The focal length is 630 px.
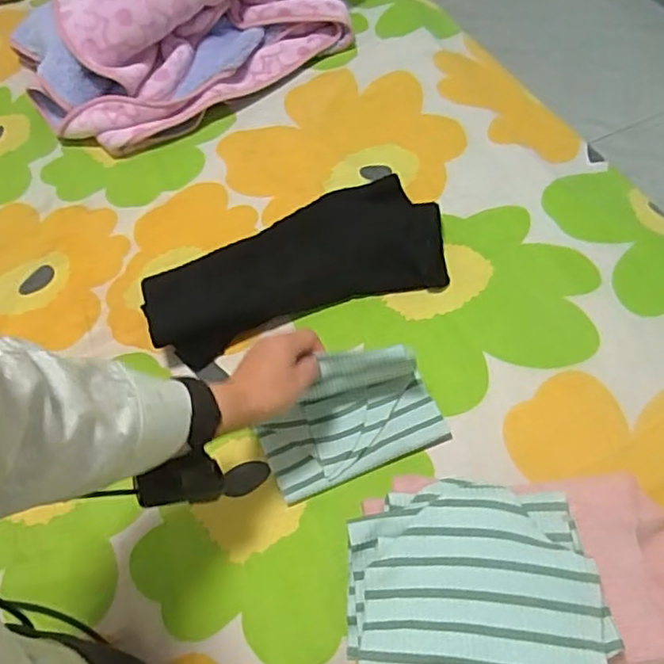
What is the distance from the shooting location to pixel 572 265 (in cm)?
72.4

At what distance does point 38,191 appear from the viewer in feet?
2.990

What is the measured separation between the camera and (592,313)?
690 mm

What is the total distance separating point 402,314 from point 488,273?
0.112 meters

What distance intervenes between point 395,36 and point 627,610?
89.5 cm

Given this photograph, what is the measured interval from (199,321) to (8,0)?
0.981 m

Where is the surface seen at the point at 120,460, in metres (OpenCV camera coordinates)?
(-0.146, 0.089, 0.433)

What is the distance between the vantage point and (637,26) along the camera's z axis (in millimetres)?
1746

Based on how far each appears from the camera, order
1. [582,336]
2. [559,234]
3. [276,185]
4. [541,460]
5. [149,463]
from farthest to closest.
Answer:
[276,185], [559,234], [582,336], [541,460], [149,463]

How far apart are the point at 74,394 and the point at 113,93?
67.0cm

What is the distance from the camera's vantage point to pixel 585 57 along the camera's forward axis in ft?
5.806

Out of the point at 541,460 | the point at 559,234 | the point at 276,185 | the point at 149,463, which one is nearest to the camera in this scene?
the point at 149,463

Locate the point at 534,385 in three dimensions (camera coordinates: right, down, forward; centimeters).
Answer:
(21.0, 5.5, 65.2)

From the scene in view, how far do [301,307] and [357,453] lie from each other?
18.9cm

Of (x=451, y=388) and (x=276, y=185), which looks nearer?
(x=451, y=388)

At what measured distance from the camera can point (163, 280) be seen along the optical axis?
75.7cm

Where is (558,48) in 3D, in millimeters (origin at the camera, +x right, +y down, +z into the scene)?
(646, -809, 1797)

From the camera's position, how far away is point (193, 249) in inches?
32.45

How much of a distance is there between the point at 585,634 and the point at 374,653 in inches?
6.20

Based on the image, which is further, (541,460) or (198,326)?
(198,326)

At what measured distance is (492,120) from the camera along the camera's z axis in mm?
874

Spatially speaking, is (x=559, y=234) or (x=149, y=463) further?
(x=559, y=234)

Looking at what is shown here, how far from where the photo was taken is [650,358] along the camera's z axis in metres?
0.651
